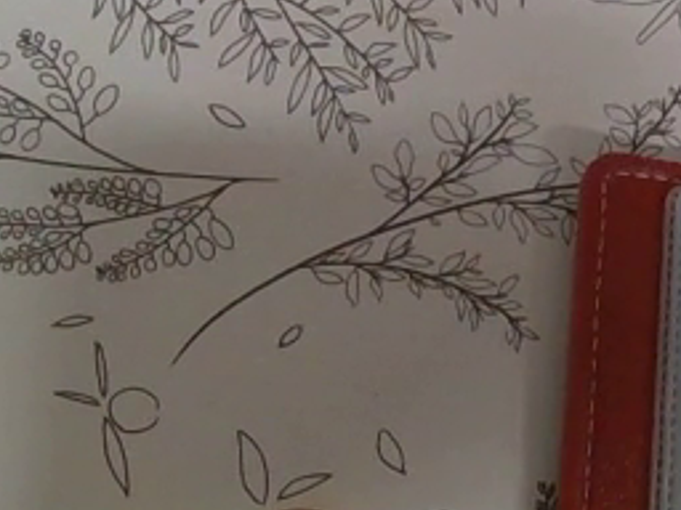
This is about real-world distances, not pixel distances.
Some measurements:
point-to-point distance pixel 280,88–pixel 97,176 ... 2.9 cm
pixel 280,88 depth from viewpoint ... 15.8 cm
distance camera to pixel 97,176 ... 15.6 cm
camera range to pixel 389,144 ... 15.8 cm
